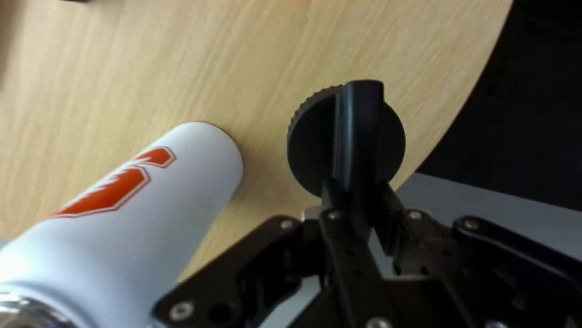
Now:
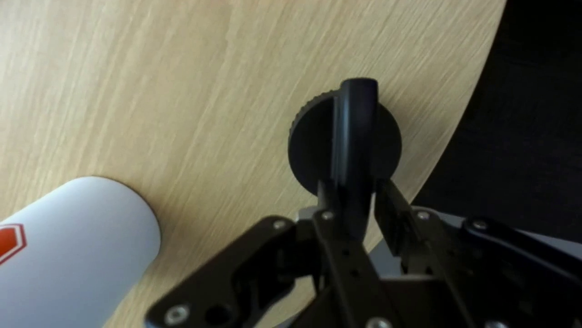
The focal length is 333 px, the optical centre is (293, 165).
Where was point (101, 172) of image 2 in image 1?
[203, 119]
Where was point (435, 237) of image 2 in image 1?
on the gripper
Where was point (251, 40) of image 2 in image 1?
[325, 18]
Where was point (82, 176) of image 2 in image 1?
[188, 122]
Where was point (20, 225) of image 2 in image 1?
[166, 147]
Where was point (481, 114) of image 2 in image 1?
[499, 91]
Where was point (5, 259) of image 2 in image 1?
[169, 164]
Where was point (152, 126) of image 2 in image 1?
[245, 83]
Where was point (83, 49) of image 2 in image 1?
[200, 25]
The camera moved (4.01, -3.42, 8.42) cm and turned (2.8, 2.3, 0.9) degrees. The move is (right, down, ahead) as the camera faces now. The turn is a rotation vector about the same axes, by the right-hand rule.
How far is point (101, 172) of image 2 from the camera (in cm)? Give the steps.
Same point in image 1: (203, 119)
Lens distortion: small
Without the rotation = (203, 119) rotated by (-2.8, -2.3, -0.9) degrees = (188, 137)
Disparity in x = 188 - 101 = 87 px
Pixels from centre = 188 - 293 = -105 px
Depth = (focal length * move right - pixels from centre * move ahead) / disparity = (333 * 4.01 - (-105) * 8.42) / 87 = (1335.33 - (-884.1)) / 87 = 2219.43 / 87 = 25.5 cm
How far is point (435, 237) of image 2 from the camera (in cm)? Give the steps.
Same point in image 1: it moves with the camera, so can't triangulate
Depth ~ 10.7 cm
